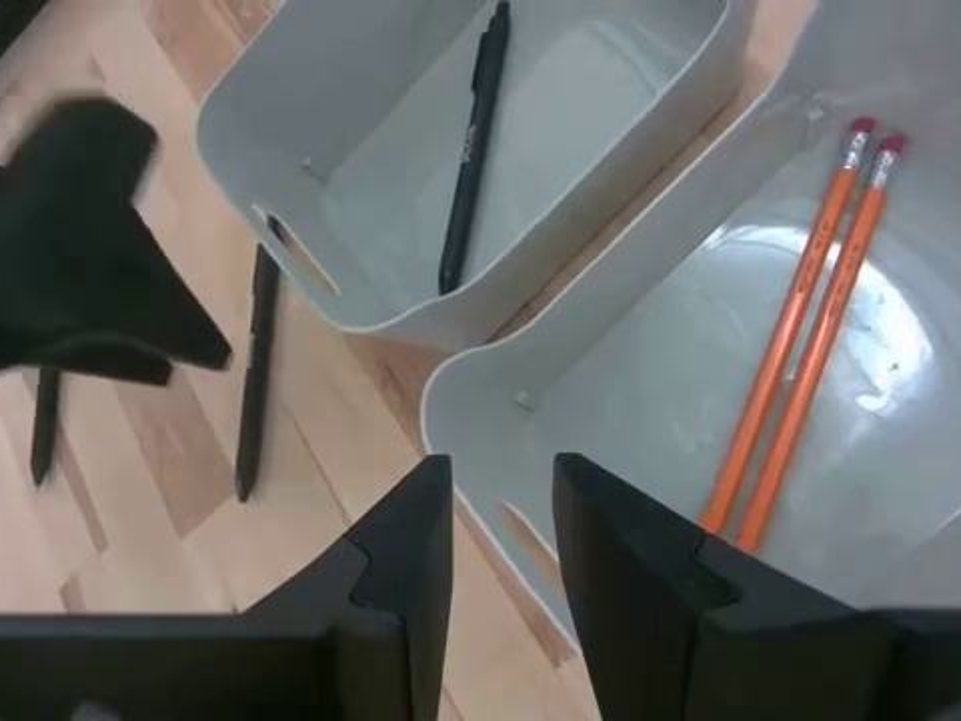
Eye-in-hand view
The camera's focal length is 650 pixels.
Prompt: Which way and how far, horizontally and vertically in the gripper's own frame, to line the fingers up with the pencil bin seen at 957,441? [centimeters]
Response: 15.7 right, then 4.1 down

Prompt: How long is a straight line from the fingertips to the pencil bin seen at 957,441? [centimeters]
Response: 18.6

